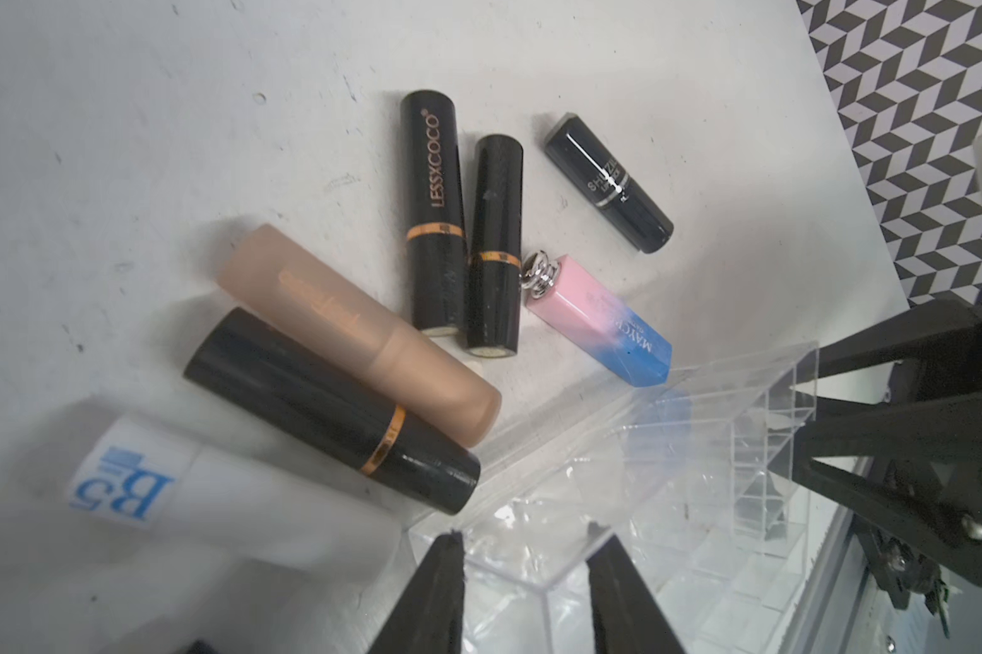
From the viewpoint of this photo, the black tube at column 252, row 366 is 10.6 cm away.
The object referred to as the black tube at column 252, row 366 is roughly 8.3 cm long.
